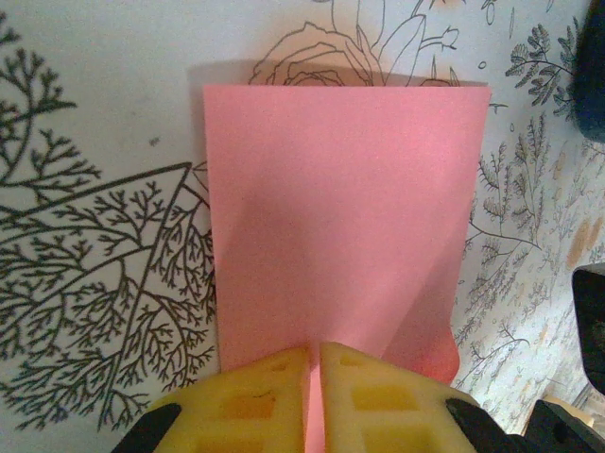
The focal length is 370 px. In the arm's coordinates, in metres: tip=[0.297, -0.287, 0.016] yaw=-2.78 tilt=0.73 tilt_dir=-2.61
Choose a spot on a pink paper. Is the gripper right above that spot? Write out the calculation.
Pink paper: pixel (341, 186)
Spot straight below the gripper: (309, 359)
Offset right in the picture ≈ 0.008 m
Offset up in the picture ≈ 0.044 m
Picture right, in the arm's axes = (cos(yaw), sin(yaw)) = (cos(-2.78), sin(-2.78)) = (-0.935, -0.354)
Picture up, in the arm's axes = (-sin(yaw), cos(yaw)) = (0.354, -0.935)
Move = offset right × picture right + offset up × picture up = 0.008 × (-0.935, -0.354) + 0.044 × (0.354, -0.935) = (0.008, -0.044) m
Target = tip + move = (0.297, -0.287) + (0.008, -0.044) = (0.305, -0.331) m
Length of the move = √(0.008² + (-0.044)²) = 0.045 m
Lined up (within 0.02 m)? 0.045 ≥ 0.02, so no
